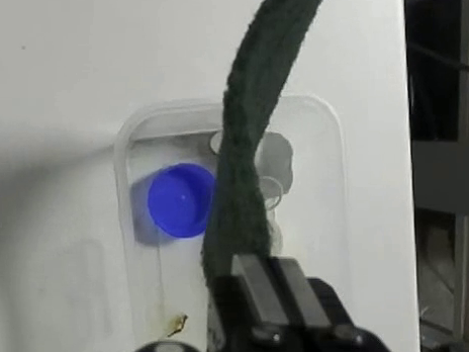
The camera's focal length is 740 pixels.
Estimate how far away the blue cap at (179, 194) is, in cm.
38.0
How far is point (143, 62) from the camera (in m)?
0.378
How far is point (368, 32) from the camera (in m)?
0.403
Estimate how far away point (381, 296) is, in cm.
42.5
